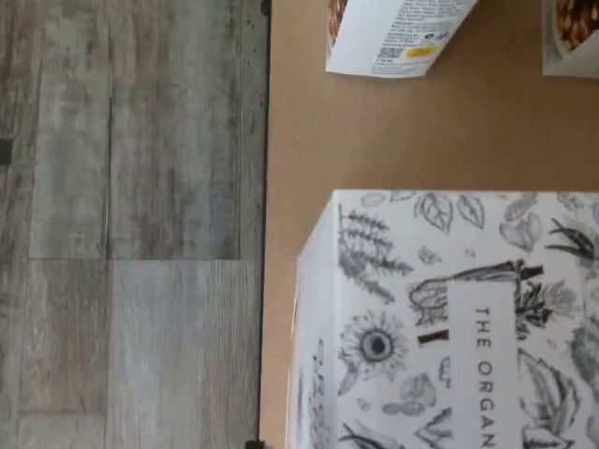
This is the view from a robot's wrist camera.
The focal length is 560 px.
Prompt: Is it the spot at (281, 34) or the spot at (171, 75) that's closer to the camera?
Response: The spot at (281, 34).

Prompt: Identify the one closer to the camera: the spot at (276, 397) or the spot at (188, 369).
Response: The spot at (276, 397).

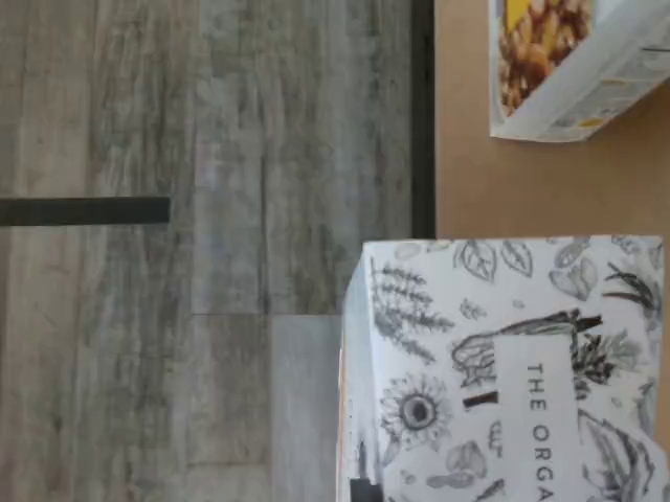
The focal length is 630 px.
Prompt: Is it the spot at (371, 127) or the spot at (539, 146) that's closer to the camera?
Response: The spot at (539, 146).

